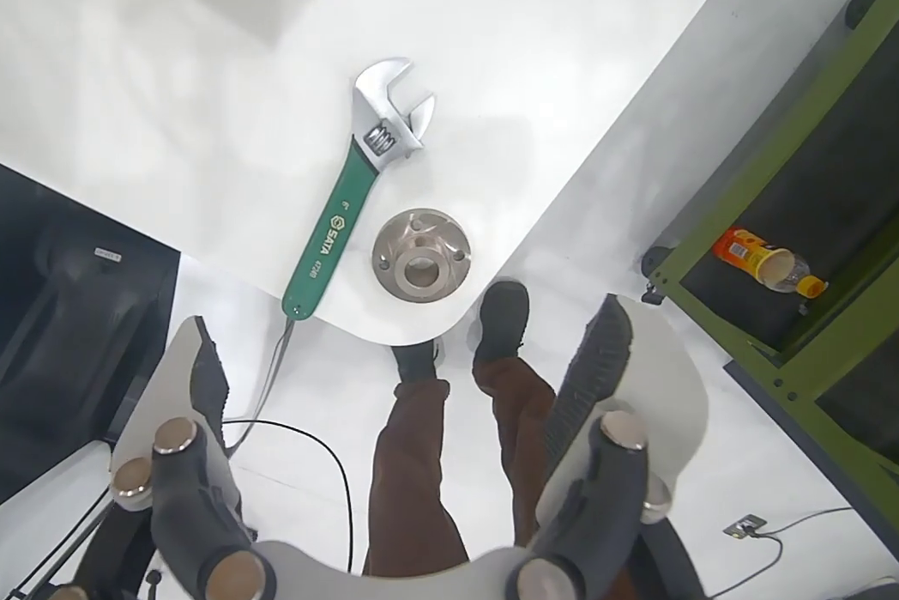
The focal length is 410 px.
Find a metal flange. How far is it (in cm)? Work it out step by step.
Location: (422, 252)
Opposite edges: (387, 290), (456, 221)
Size in the image = sqrt((456 - 387)^2 + (290 - 221)^2) = 98 px
Actual size ≈ 5.5 cm
Distance from the camera = focal length * actual size / size in the image = 410 * 5.5 / 98 = 23.0 cm
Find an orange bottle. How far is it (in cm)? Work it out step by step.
Location: (758, 261)
Opposite edges: (720, 237), (821, 293)
Size in the image = sqrt((821 - 720)^2 + (293 - 237)^2) = 115 px
Actual size ≈ 18.2 cm
Distance from the camera = focal length * actual size / size in the image = 410 * 18.2 / 115 = 64.9 cm
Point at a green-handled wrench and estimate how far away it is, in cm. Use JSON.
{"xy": [346, 203], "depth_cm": 22.0}
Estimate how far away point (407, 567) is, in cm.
50.2
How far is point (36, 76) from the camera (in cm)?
19.8
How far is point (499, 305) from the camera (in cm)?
90.8
